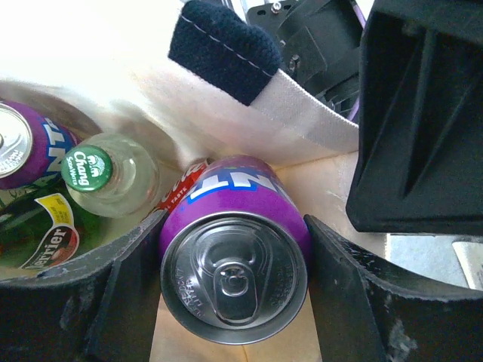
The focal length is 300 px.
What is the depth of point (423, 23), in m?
0.060
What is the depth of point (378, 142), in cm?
9.8
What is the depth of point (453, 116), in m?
0.069
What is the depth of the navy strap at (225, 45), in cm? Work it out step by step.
Real size ~ 2.3 cm
Endpoints: (204, 80), (241, 20)
Apparent size = sqrt((241 - 204)**2 + (80 - 20)**2) = 70 px
Distance = focal length * real size / apparent size = 300 * 2.3 / 70 = 9.9 cm
